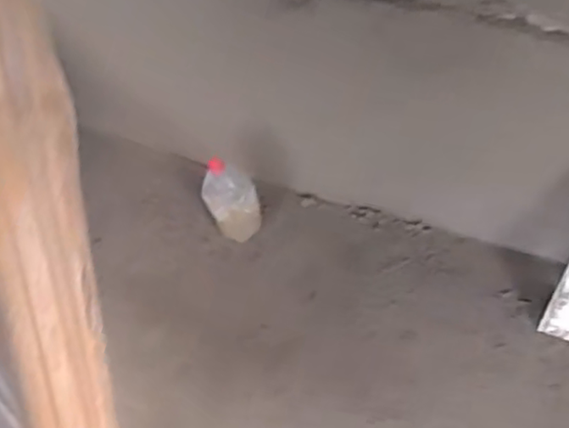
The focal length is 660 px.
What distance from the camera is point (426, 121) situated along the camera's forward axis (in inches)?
54.23

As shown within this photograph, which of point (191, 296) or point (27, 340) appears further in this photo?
point (191, 296)

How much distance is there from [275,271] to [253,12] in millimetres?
574

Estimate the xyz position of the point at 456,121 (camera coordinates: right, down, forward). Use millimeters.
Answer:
(344, -182, 1343)

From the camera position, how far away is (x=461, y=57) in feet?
3.89

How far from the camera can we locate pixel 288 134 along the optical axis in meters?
1.54

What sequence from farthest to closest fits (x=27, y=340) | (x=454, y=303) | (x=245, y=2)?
1. (x=454, y=303)
2. (x=245, y=2)
3. (x=27, y=340)

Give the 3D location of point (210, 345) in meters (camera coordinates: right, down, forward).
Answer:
(-0.158, 0.281, 1.404)

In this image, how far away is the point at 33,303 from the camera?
245 millimetres

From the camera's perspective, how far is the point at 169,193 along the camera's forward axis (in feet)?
5.37

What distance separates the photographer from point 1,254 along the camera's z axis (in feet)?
0.77

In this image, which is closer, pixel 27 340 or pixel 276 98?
pixel 27 340

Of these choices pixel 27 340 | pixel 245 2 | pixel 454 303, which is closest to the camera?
pixel 27 340

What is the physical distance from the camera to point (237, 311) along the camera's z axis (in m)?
1.47

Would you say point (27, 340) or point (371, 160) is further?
point (371, 160)

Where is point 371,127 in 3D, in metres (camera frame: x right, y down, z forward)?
(0.189, -0.184, 1.452)

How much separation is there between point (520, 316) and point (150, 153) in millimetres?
959

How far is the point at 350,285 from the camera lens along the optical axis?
4.939 feet

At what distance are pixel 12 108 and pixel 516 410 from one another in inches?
50.62

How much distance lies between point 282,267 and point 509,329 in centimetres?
52.1

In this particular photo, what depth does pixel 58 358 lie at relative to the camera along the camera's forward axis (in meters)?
0.26

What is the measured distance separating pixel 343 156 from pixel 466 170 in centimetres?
27.8

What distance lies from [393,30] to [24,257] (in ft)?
3.43
